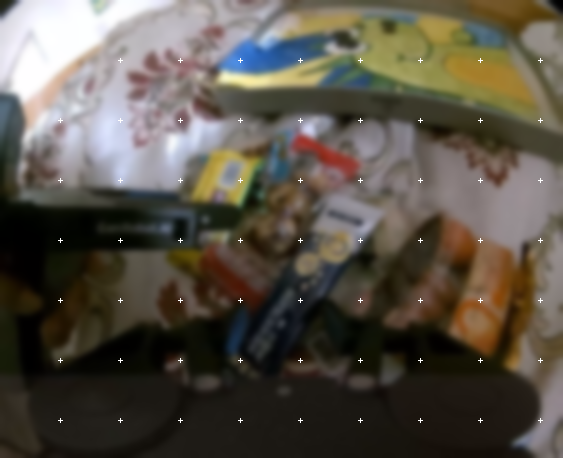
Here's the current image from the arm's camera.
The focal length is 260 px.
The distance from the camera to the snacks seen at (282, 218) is 18.7cm.
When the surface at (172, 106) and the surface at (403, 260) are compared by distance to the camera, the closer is the surface at (403, 260).
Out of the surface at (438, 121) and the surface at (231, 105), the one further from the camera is the surface at (231, 105).
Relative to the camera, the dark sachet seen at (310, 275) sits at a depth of 16.9cm.
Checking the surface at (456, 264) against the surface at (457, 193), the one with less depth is the surface at (456, 264).
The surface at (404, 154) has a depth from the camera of 19.4cm.
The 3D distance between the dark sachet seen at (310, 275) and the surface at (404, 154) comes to 12.9cm.
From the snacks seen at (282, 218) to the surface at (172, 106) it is 20.8cm.
